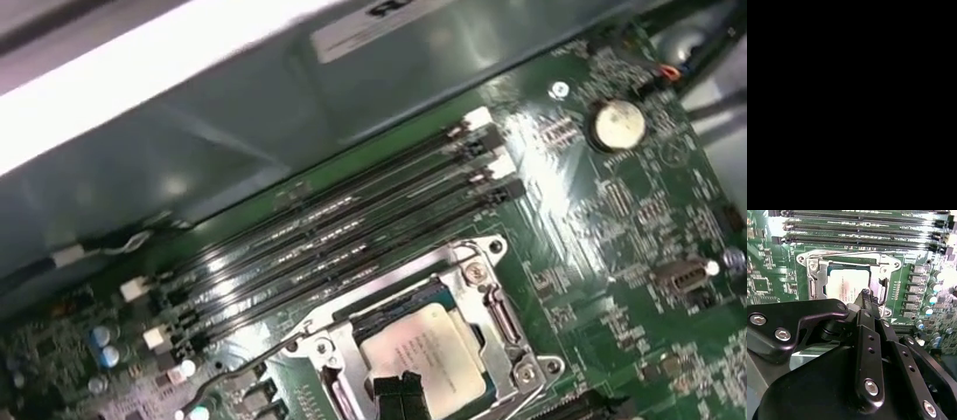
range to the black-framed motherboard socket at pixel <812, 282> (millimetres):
176
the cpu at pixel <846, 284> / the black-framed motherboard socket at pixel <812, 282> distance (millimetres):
34
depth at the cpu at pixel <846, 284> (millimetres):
174
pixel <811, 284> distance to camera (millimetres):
177
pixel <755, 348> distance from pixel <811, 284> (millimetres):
118
